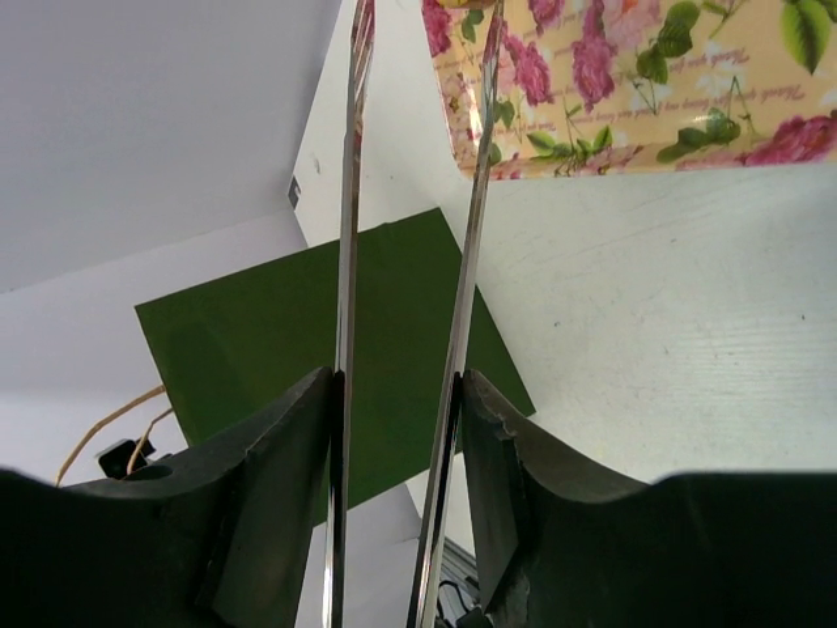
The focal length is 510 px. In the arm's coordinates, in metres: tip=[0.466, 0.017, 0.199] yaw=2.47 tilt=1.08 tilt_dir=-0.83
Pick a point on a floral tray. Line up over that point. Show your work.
Floral tray: at (615, 85)
Spot straight below the gripper: (785, 224)
Error right in the picture ≈ -0.101 m
Error up in the picture ≈ 0.028 m
Picture right, in the arm's axes = (cos(yaw), sin(yaw)) = (cos(2.47), sin(2.47)) = (-0.783, 0.622)
Picture up, in the arm's axes = (-sin(yaw), cos(yaw)) = (-0.622, -0.783)
Move = error right · picture right + error up · picture up = -0.101 · (-0.783, 0.622) + 0.028 · (-0.622, -0.783) = (0.062, -0.085) m
New position = tip + move = (0.466, 0.017) + (0.062, -0.085) = (0.528, -0.068) m
Length of the move = √(0.062² + (-0.085)²) = 0.105 m
Lined up already (within 0.02 m)? 0.105 ≥ 0.02, so no
